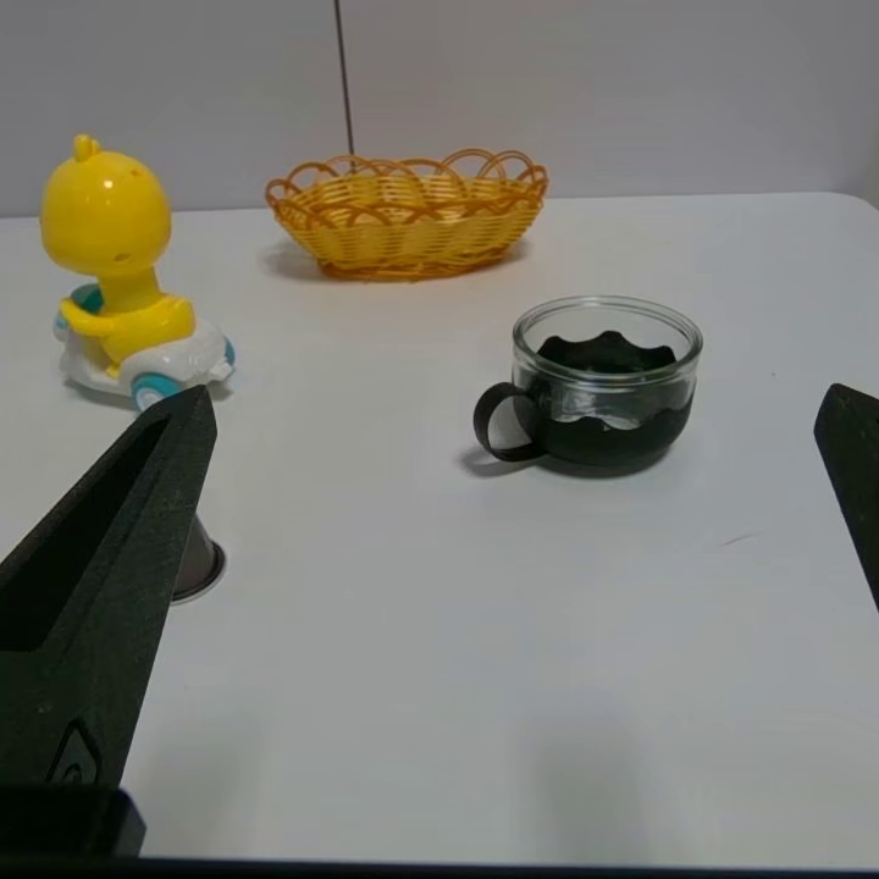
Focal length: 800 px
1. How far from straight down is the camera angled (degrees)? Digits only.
55
